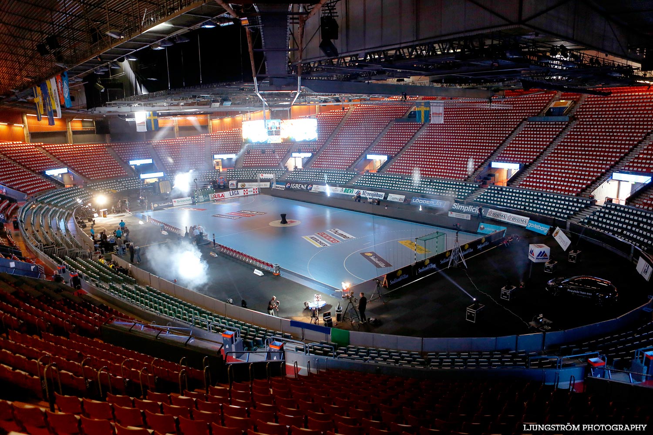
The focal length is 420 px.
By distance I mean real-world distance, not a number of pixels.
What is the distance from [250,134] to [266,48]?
17239mm

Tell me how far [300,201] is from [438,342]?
29.1 meters

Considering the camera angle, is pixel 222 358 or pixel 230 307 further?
pixel 230 307

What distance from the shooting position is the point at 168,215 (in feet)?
118

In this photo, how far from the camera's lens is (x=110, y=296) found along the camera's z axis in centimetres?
1639

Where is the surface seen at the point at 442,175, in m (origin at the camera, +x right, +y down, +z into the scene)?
(10.30, -3.72, 37.53)

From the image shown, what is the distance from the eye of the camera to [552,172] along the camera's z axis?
31453 mm

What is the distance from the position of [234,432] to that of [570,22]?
14.1m

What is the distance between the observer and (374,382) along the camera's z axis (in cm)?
1064

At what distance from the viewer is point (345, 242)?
2692 centimetres

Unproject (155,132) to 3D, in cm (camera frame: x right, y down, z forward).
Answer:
(-2233, -1106, 5544)

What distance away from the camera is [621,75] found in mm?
23297

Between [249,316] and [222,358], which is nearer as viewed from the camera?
[222,358]

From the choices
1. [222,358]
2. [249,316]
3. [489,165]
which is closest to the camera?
[222,358]

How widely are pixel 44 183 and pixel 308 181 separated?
80.4 feet

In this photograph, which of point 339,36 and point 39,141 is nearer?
point 339,36

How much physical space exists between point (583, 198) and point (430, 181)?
12.5m

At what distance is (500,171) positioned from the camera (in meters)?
37.2

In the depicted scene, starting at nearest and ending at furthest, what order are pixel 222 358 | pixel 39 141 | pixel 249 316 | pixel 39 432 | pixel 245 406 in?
1. pixel 39 432
2. pixel 245 406
3. pixel 222 358
4. pixel 249 316
5. pixel 39 141

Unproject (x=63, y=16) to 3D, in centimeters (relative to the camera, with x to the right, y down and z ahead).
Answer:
(-1064, -816, 1719)

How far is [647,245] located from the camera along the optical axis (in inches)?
837

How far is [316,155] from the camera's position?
49750 millimetres

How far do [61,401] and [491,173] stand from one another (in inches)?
1400
